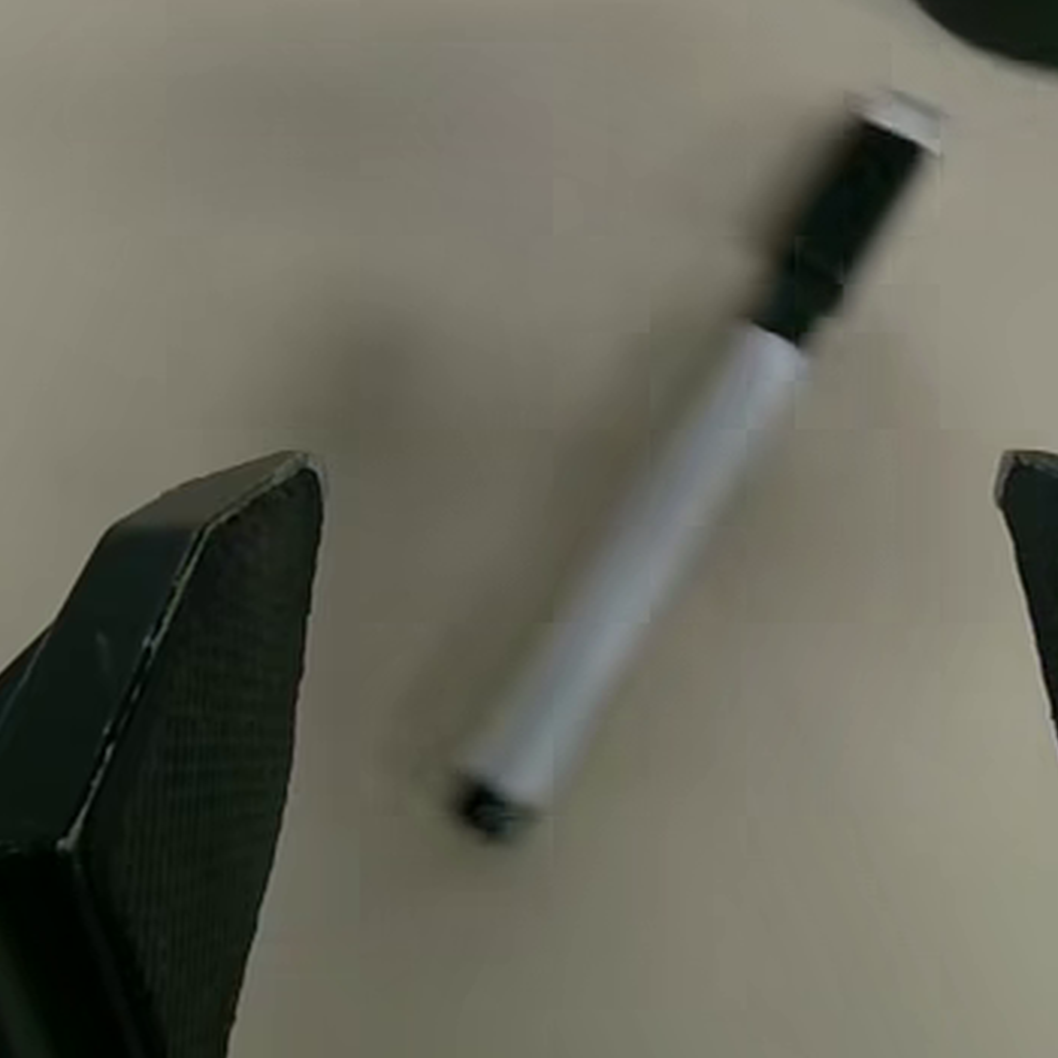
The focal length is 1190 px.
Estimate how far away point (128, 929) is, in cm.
6.1
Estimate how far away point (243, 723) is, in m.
0.079
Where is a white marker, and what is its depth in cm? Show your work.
Location: (660, 536)
Edges: (663, 447), (733, 489)
Apparent size = sqrt((733 - 663)^2 + (489 - 447)^2) = 82 px
Physical size ≈ 1.0 cm
Depth = focal length * physical size / apparent size = 1190 * 1.0 / 82 = 14.5 cm
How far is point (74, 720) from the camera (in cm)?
6.3
